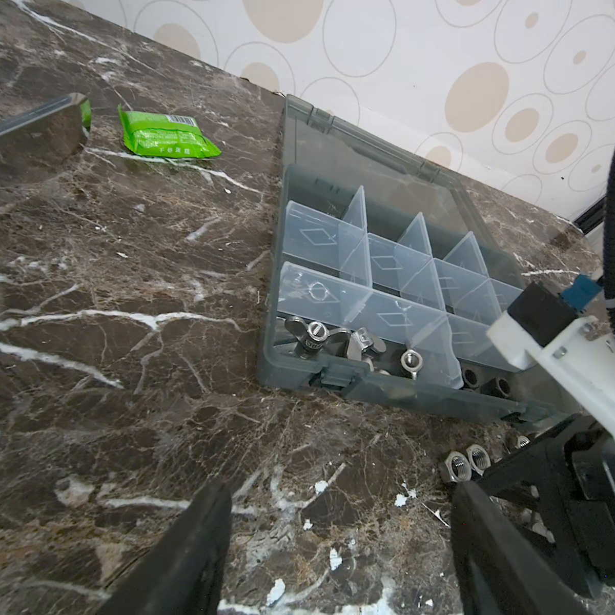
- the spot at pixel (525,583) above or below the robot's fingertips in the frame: Below.
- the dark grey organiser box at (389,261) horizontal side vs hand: Right.
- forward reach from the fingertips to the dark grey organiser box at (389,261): 26 cm.
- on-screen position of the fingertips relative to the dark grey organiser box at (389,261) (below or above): Below.
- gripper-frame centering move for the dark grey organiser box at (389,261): Right 5 cm and down 3 cm.
